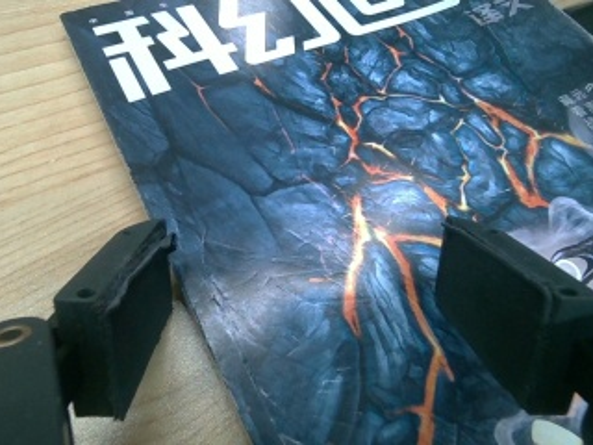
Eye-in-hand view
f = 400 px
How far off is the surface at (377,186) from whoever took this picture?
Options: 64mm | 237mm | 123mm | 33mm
123mm
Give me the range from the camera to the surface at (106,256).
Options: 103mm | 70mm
70mm
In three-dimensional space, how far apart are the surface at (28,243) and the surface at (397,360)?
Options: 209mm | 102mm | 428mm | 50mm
102mm
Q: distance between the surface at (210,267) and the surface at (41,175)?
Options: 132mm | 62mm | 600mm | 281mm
62mm
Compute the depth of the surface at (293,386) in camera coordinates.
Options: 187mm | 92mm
92mm
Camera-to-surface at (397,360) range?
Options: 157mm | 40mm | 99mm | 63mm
99mm
